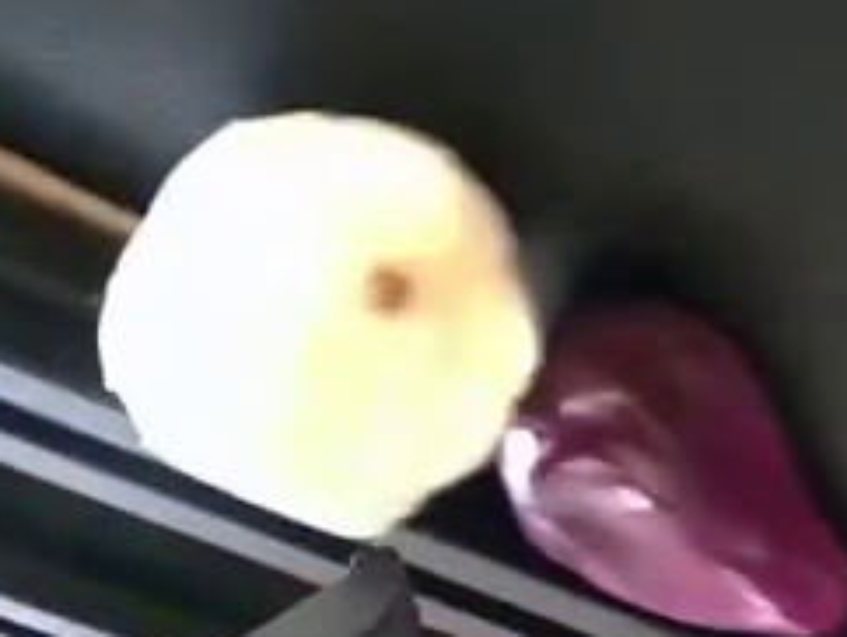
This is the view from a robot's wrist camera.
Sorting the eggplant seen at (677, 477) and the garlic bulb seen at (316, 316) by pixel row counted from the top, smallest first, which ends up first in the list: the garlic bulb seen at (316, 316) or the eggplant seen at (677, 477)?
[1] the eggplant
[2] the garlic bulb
2
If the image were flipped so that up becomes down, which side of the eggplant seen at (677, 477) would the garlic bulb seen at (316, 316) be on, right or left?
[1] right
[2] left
2
